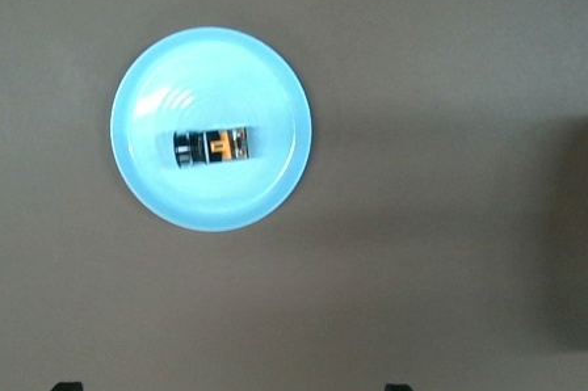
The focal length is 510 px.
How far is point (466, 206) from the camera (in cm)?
51.7
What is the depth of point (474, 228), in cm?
52.3
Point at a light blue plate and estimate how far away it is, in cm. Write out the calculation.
Position in the image: (205, 79)
Edge pixels: (210, 28), (210, 230)
Span in pixels = 230 - 28 = 202 px
Physical span ~ 18.6 cm
Distance = focal length * physical span / span in pixels = 510 * 18.6 / 202 = 47.0 cm
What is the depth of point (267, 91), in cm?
47.6
